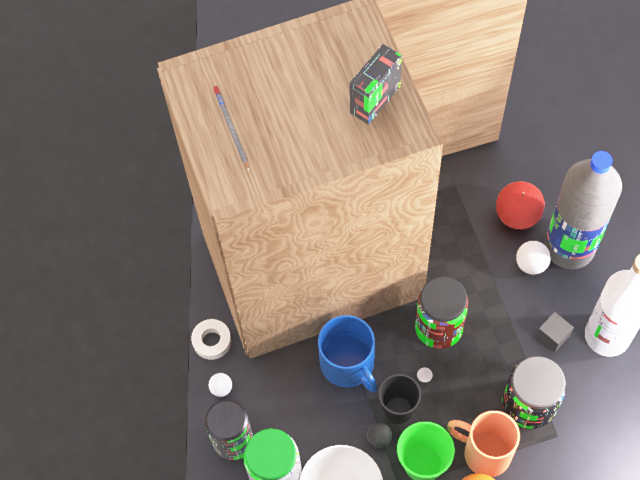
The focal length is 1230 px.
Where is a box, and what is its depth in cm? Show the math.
Pixel: (375, 84)
Edges: (350, 113), (400, 54)
Apparent size = sqrt((400 - 350)^2 + (113 - 54)^2) = 77 px
Physical size ≈ 10.3 cm
Distance from the camera = focal length * physical size / apparent size = 1230 * 10.3 / 77 = 164.5 cm
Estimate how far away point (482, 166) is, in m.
2.186
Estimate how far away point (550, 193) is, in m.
2.160
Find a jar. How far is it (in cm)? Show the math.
Pixel: (534, 392)
Edges: (508, 382), (560, 402)
Apparent size = sqrt((560 - 508)^2 + (402 - 382)^2) = 56 px
Physical size ≈ 8.4 cm
Distance from the camera = focal length * physical size / apparent size = 1230 * 8.4 / 56 = 184.5 cm
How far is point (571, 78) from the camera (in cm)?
225.6
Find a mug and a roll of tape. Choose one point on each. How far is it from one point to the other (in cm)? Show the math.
Mug: pixel (490, 440), depth ≈ 197.2 cm
Roll of tape: pixel (207, 329), depth ≈ 205.4 cm
Offset in the image plane ≈ 49.2 cm
Depth offset = 205.4 - 197.2 = 8.2 cm
Total distance = sqrt(offset in the image plane^2 + depth offset^2) = sqrt(49.2^2 + 8.2^2) = 49.9 cm
